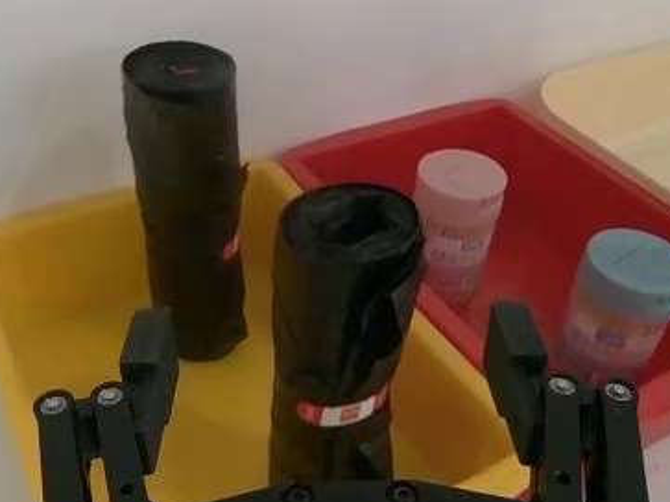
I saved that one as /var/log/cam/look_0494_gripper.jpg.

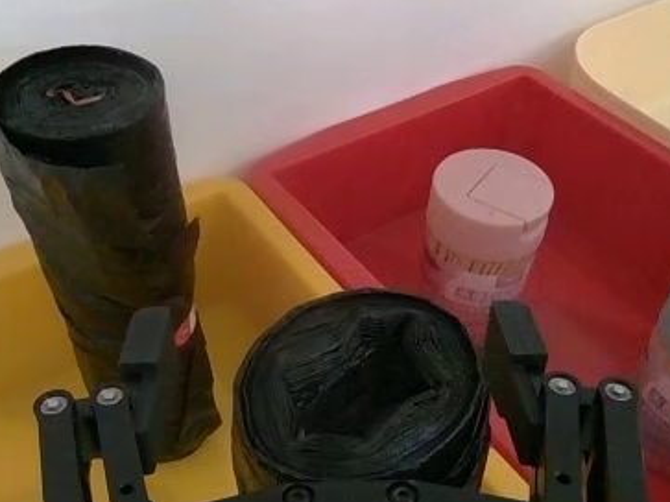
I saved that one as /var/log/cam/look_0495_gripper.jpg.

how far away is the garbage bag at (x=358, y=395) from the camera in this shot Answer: 13.2 cm
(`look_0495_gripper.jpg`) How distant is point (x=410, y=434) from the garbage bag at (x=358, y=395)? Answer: 1.2 cm
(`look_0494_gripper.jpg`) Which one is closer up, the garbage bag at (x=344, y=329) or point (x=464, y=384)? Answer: The garbage bag at (x=344, y=329)
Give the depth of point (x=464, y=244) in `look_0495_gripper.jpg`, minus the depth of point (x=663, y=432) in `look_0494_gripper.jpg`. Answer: -7.3 cm
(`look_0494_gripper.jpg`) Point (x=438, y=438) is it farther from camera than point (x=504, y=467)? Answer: Yes
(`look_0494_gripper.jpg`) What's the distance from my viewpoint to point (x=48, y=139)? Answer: 35.2 cm
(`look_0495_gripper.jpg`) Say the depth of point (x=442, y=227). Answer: 31.1 cm
